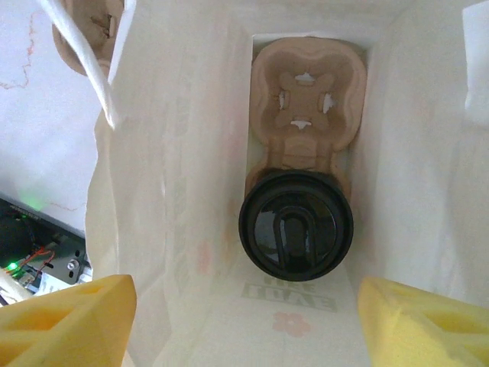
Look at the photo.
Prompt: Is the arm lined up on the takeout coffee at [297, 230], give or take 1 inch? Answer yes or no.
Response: No

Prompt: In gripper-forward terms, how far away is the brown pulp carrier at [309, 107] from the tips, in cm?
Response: 25.8 centimetres

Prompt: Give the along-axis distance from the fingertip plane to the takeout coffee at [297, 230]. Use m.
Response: 0.114 metres

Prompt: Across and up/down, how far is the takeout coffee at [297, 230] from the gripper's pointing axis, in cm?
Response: 3.8 centimetres right; 5.8 centimetres down

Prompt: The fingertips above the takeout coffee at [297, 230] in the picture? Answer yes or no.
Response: No

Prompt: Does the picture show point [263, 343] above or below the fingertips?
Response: Below

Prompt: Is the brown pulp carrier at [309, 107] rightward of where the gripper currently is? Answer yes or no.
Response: Yes

